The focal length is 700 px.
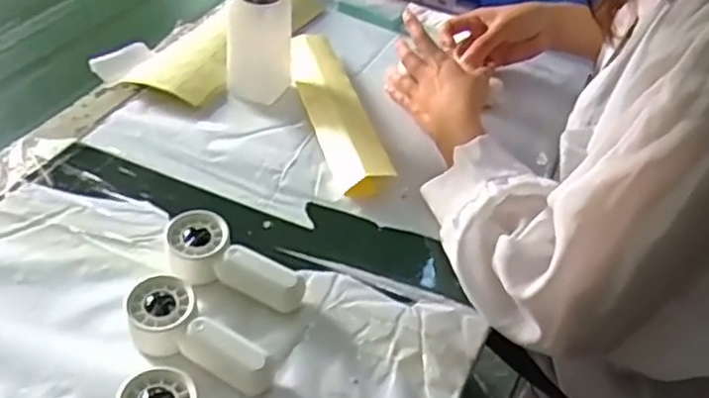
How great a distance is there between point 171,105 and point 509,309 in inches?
15.09

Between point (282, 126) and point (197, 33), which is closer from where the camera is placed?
point (282, 126)

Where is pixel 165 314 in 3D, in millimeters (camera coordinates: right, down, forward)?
(-126, 77, 467)

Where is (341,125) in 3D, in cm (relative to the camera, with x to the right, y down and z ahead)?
(-1.3, -7.0, 66.5)

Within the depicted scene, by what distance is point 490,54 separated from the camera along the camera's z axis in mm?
786

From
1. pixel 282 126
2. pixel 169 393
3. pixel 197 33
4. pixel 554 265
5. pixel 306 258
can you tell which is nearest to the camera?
pixel 169 393

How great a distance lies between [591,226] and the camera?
0.458 meters

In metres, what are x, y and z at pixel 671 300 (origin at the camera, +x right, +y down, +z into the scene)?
(0.231, 0.074, 0.510)

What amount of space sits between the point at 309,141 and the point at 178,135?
0.123 meters

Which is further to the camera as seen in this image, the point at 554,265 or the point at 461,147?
the point at 461,147

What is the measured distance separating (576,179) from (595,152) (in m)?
0.023

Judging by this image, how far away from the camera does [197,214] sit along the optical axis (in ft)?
1.745

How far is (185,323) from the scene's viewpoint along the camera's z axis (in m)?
0.465

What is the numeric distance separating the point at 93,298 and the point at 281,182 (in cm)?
19.2

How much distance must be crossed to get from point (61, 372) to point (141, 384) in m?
0.069

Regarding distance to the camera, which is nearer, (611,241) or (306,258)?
(611,241)

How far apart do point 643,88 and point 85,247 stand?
1.384ft

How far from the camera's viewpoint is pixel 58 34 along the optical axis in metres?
0.819

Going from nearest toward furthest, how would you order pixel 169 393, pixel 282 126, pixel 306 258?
pixel 169 393, pixel 306 258, pixel 282 126

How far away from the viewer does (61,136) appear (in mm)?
648

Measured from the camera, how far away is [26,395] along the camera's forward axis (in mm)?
442

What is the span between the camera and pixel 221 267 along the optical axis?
0.513 meters

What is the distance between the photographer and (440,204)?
1.923ft
